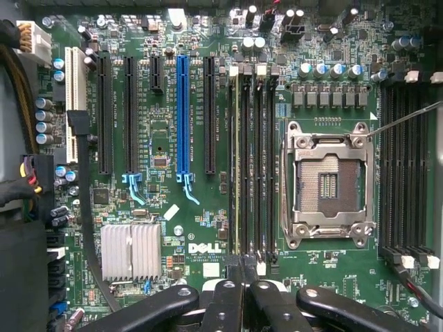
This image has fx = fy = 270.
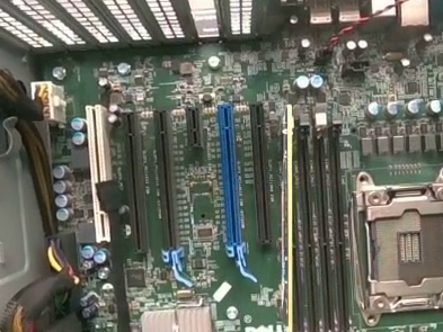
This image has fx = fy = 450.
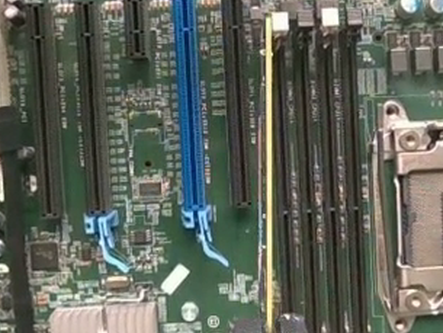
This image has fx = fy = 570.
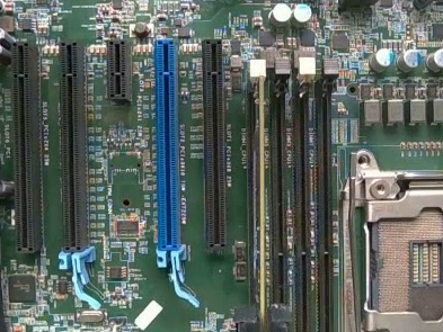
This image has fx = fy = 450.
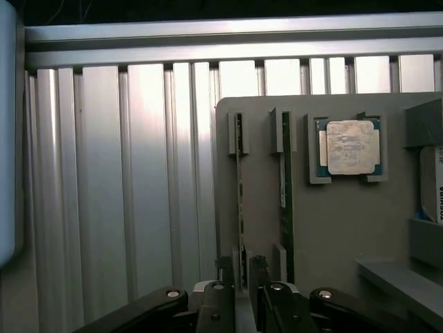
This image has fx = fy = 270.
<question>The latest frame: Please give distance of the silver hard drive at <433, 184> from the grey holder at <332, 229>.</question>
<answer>84 millimetres</answer>
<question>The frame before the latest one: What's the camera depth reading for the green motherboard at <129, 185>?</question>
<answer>200 millimetres</answer>
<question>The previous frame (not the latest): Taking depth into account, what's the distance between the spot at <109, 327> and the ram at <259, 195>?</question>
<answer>91 millimetres</answer>
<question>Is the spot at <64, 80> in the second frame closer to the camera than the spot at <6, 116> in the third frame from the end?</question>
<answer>No</answer>
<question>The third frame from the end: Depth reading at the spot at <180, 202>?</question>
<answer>252 millimetres</answer>
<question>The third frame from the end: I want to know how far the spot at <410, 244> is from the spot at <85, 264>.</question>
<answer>143 millimetres</answer>
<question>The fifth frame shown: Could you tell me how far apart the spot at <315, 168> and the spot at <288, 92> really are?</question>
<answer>71 millimetres</answer>
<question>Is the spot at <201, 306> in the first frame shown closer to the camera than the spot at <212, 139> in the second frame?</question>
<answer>Yes</answer>
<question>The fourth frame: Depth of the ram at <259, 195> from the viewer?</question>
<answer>190 millimetres</answer>
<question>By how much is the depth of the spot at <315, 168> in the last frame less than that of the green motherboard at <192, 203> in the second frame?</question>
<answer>76 millimetres</answer>
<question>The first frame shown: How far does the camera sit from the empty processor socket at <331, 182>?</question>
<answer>221 millimetres</answer>
